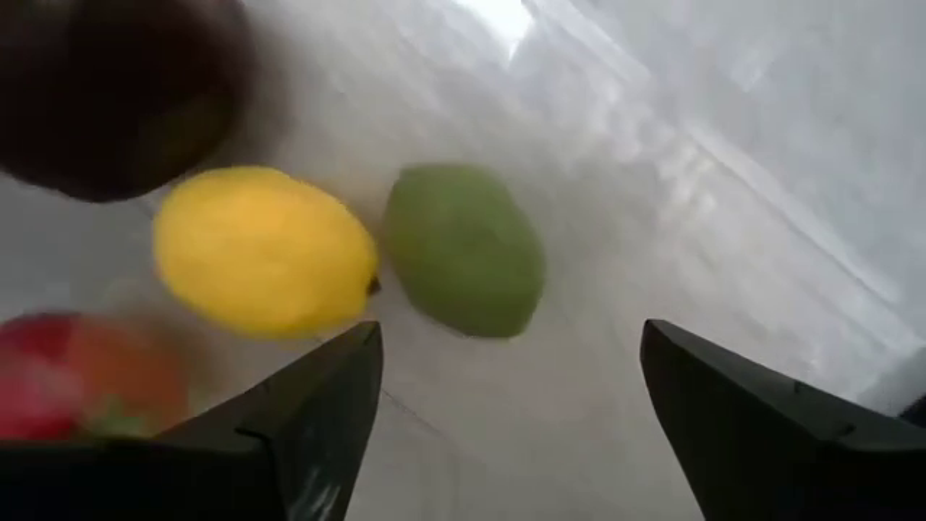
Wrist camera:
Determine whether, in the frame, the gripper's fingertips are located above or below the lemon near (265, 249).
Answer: Below.
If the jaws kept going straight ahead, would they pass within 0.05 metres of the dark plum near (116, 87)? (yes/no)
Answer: No.
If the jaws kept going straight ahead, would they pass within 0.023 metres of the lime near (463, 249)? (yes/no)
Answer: Yes.
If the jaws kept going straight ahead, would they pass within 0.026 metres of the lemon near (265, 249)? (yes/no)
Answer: No.
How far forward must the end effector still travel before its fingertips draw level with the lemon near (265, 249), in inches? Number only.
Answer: 0.8
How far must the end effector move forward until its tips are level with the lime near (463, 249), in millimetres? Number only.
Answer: 66
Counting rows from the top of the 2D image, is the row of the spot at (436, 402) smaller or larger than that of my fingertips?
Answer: Larger.
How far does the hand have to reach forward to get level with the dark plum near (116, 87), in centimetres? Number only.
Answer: 2.2
